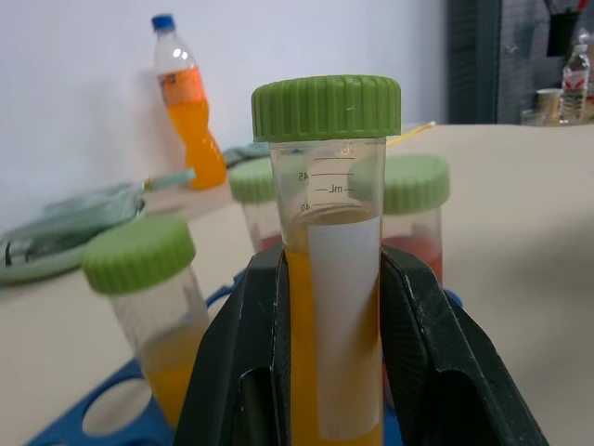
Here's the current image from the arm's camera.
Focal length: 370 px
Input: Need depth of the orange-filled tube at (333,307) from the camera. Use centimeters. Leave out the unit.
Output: 8.2
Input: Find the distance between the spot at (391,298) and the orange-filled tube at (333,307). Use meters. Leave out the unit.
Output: 0.013
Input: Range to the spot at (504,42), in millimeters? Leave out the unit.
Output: 1058
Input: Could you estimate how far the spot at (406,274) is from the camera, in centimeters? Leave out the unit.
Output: 7.7
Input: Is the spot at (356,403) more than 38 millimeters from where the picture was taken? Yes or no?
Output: Yes.
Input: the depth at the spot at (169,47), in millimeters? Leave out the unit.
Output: 512
